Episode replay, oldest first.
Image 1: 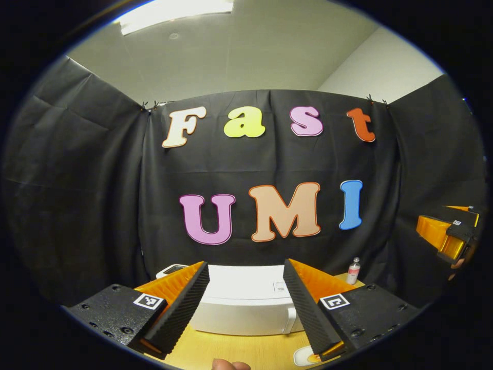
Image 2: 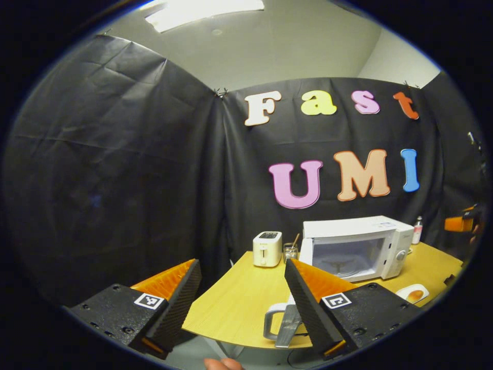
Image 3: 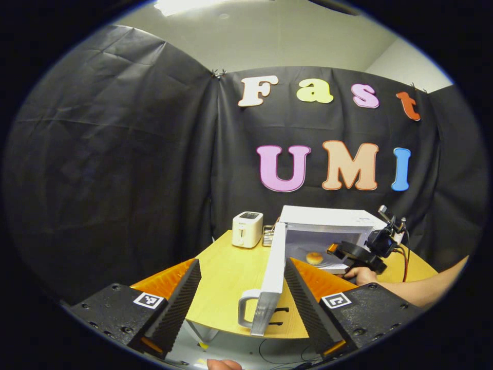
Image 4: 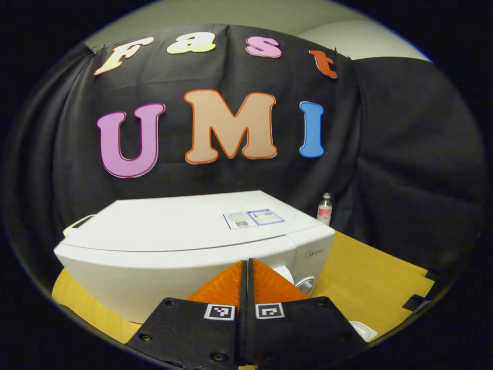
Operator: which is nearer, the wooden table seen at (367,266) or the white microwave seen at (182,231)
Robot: the white microwave
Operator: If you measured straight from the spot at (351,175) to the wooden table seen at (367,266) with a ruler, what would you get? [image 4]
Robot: 641 mm
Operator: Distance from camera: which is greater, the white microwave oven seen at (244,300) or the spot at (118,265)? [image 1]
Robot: the spot at (118,265)
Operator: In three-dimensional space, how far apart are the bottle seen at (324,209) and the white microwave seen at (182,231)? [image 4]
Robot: 549 mm
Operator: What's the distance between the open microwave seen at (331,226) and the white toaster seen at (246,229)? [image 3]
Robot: 389 mm
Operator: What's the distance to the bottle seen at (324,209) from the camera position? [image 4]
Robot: 581 mm
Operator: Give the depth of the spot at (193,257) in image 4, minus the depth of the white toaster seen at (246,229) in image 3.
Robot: -577 mm
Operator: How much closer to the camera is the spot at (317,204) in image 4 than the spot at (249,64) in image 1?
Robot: 891 mm
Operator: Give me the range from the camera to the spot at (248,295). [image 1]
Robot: 367 mm
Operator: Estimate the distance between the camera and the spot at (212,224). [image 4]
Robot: 220 mm
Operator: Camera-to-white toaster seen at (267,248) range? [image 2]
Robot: 669 mm
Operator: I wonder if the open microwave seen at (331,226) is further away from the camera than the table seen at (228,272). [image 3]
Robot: no
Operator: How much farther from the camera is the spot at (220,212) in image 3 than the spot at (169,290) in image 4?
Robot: 890 mm
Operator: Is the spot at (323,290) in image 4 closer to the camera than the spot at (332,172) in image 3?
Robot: yes
